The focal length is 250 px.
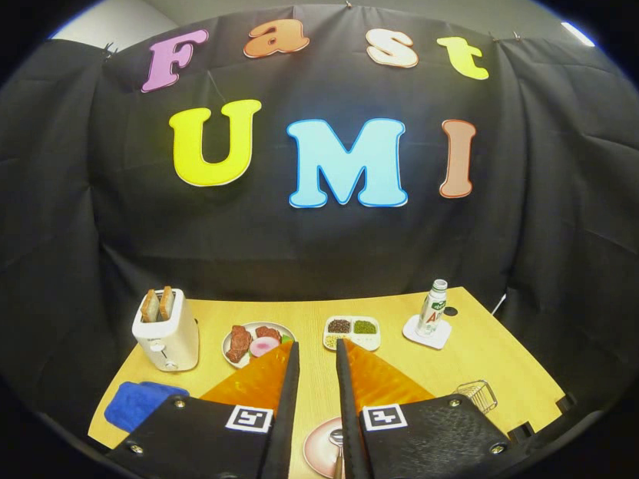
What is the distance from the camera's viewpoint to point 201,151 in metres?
0.618

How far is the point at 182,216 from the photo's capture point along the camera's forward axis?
2.250 feet

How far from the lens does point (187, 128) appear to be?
0.584 m

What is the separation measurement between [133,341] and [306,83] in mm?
1241

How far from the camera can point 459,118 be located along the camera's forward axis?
0.620m

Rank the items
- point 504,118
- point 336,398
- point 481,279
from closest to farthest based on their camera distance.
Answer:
point 336,398
point 504,118
point 481,279

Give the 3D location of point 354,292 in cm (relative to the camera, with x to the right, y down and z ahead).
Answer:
(11.9, 20.9, 82.5)

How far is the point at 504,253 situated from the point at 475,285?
0.194 meters

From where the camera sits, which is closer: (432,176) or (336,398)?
(336,398)

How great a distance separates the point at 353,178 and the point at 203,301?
2.275 feet

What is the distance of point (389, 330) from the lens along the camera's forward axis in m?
0.673

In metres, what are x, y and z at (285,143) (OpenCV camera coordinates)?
(-0.095, -0.303, 0.633)

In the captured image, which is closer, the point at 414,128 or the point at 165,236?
the point at 414,128

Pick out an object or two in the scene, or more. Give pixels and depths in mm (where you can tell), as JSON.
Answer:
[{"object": "toaster", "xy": [167, 333], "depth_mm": 421}, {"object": "blue cloth", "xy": [134, 405]}, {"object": "bottle", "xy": [434, 308], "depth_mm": 581}, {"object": "table", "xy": [499, 350], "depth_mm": 517}, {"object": "pink plate", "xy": [319, 445]}, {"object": "wire cutlery holder", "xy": [478, 395]}]

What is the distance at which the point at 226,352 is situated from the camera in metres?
0.518

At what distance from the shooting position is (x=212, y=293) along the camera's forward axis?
2.584ft

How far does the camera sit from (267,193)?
684mm

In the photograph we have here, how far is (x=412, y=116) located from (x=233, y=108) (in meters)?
0.526
